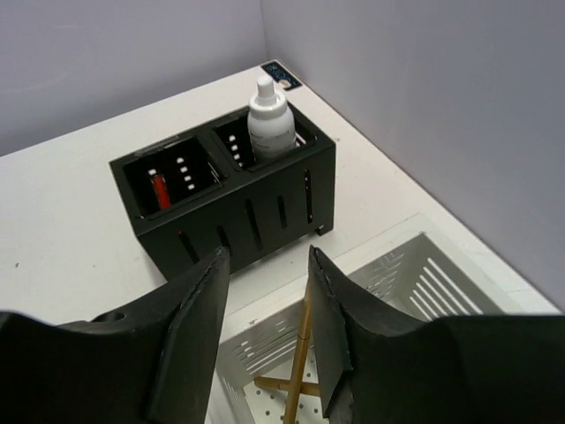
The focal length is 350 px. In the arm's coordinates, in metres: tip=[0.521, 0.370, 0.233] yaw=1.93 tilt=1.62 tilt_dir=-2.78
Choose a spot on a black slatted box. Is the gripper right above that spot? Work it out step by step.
Black slatted box: at (229, 199)
Spot straight below the gripper: (291, 393)
Offset right in the image ≈ -0.044 m
Offset up in the image ≈ 0.118 m
Image right, in the arm's axes = (cos(yaw), sin(yaw)) = (cos(1.93), sin(1.93)) = (-0.352, 0.936)
Image up, in the arm's axes = (-sin(yaw), cos(yaw)) = (-0.936, -0.352)
Move = offset right × image right + offset up × image up = -0.044 × (-0.352, 0.936) + 0.118 × (-0.936, -0.352) = (-0.095, -0.083) m
Target = tip + move = (0.521, 0.370) + (-0.095, -0.083) = (0.426, 0.287) m
Distance to move = √((-0.095)² + (-0.083)²) = 0.126 m
Lined up (within 0.02 m)? 0.126 ≥ 0.02, so no
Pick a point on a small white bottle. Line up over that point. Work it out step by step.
Small white bottle: at (269, 119)
Spot straight below the gripper: (291, 393)
Offset right in the image ≈ -0.010 m
Offset up in the image ≈ 0.182 m
Image right, in the arm's axes = (cos(yaw), sin(yaw)) = (cos(1.93), sin(1.93)) = (-0.352, 0.936)
Image up, in the arm's axes = (-sin(yaw), cos(yaw)) = (-0.936, -0.352)
Move = offset right × image right + offset up × image up = -0.010 × (-0.352, 0.936) + 0.182 × (-0.936, -0.352) = (-0.167, -0.073) m
Target = tip + move = (0.521, 0.370) + (-0.167, -0.073) = (0.354, 0.297) m
Distance to move = √((-0.167)² + (-0.073)²) = 0.182 m
Lined up to begin with (within 0.02 m)? 0.182 ≥ 0.02, so no
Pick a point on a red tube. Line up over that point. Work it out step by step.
Red tube: at (160, 190)
Spot straight below the gripper: (291, 393)
Offset right in the image ≈ -0.122 m
Offset up in the image ≈ 0.158 m
Image right, in the arm's axes = (cos(yaw), sin(yaw)) = (cos(1.93), sin(1.93)) = (-0.352, 0.936)
Image up, in the arm's axes = (-sin(yaw), cos(yaw)) = (-0.936, -0.352)
Move = offset right × image right + offset up × image up = -0.122 × (-0.352, 0.936) + 0.158 × (-0.936, -0.352) = (-0.105, -0.170) m
Target = tip + move = (0.521, 0.370) + (-0.105, -0.170) = (0.416, 0.200) m
Distance to move = √((-0.105)² + (-0.170)²) = 0.200 m
Lined up to begin with (within 0.02 m)? 0.200 ≥ 0.02, so no
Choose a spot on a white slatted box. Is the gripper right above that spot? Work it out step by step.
White slatted box: at (415, 283)
Spot straight below the gripper: (291, 393)
Offset right in the image ≈ 0.107 m
Offset up in the image ≈ 0.062 m
Image right, in the arm's axes = (cos(yaw), sin(yaw)) = (cos(1.93), sin(1.93)) = (-0.352, 0.936)
Image up, in the arm's axes = (-sin(yaw), cos(yaw)) = (-0.936, -0.352)
Move = offset right × image right + offset up × image up = 0.107 × (-0.352, 0.936) + 0.062 × (-0.936, -0.352) = (-0.096, 0.078) m
Target = tip + move = (0.521, 0.370) + (-0.096, 0.078) = (0.425, 0.448) m
Distance to move = √((-0.096)² + 0.078²) = 0.124 m
Lined up (within 0.02 m)? 0.124 ≥ 0.02, so no
